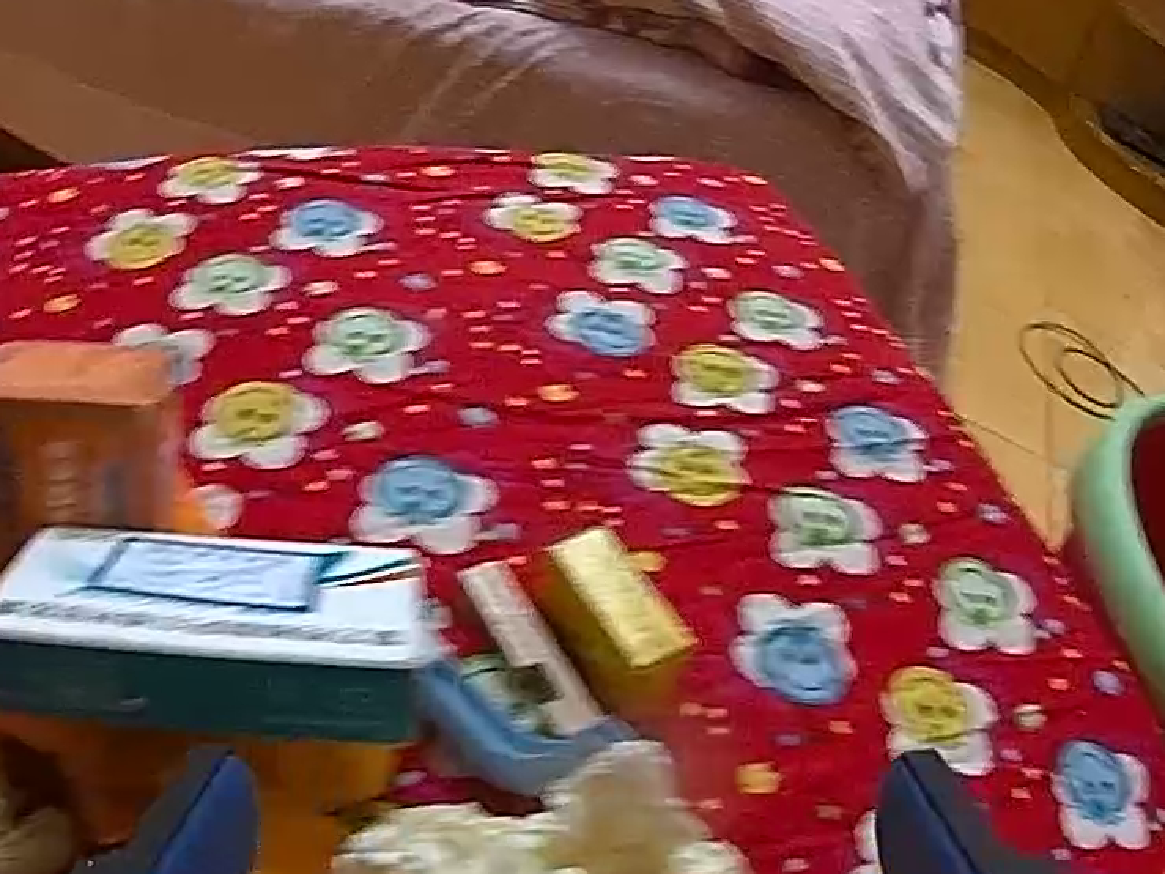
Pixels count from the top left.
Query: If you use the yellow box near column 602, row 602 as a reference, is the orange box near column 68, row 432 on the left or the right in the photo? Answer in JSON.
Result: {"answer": "left"}
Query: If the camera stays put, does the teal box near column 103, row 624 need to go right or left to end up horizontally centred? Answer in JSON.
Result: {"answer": "right"}
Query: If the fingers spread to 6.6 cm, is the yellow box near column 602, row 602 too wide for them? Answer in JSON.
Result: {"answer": false}
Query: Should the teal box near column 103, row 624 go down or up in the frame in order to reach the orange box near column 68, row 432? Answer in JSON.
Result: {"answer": "up"}
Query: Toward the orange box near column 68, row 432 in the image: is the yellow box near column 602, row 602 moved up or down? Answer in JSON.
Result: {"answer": "up"}
